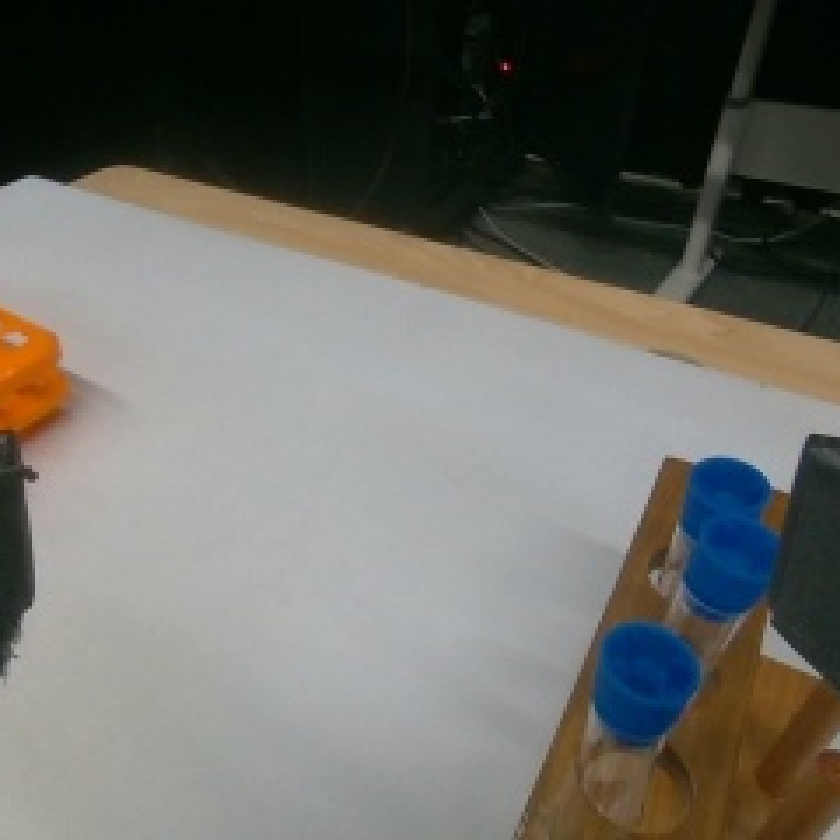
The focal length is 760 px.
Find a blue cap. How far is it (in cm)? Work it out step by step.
Pixel: (649, 663)
Opposite edges: (647, 624), (647, 743)
Apparent size = 743 - 624 = 119 px
Real size ≈ 2.0 cm
Distance from the camera = focal length · real size / apparent size = 760 · 2.0 / 119 = 12.8 cm
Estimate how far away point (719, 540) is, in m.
0.153
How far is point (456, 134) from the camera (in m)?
1.790
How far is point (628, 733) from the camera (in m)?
0.133
